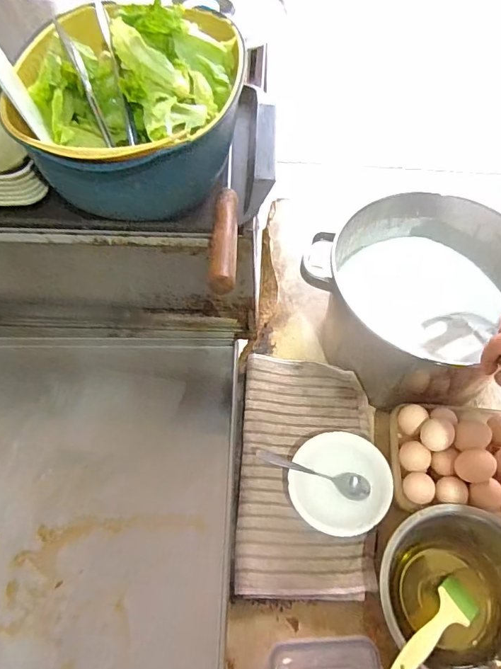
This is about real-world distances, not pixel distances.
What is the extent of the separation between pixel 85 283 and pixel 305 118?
7.720 feet

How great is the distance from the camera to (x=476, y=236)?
0.70 meters

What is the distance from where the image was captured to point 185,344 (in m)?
0.72

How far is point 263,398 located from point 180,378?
0.442 feet

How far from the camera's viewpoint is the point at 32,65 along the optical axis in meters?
0.51

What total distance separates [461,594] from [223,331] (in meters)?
0.51

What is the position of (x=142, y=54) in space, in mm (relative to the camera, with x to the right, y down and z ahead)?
(-111, -289, 480)

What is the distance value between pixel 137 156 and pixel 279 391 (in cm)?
39.9

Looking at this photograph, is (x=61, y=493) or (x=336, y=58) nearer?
(x=61, y=493)

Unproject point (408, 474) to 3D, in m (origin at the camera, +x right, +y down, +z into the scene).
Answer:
(0.215, 0.191, 0.561)

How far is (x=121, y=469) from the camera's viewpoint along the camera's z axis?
608 millimetres

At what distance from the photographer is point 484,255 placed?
2.303ft

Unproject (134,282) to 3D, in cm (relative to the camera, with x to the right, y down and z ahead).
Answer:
(-16.5, -7.2, 63.8)

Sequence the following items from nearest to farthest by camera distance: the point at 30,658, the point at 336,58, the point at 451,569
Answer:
1. the point at 30,658
2. the point at 451,569
3. the point at 336,58

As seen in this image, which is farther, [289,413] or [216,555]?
[289,413]

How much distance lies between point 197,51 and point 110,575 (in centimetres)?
61.9

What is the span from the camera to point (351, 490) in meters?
0.56

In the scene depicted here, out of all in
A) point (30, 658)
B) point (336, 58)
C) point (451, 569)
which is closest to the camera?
point (30, 658)

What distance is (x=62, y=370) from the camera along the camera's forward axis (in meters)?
0.70

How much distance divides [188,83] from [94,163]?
6.04 inches

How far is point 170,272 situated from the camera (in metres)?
0.63

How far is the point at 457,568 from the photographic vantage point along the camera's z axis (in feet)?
1.78

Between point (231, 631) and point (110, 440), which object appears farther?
point (110, 440)
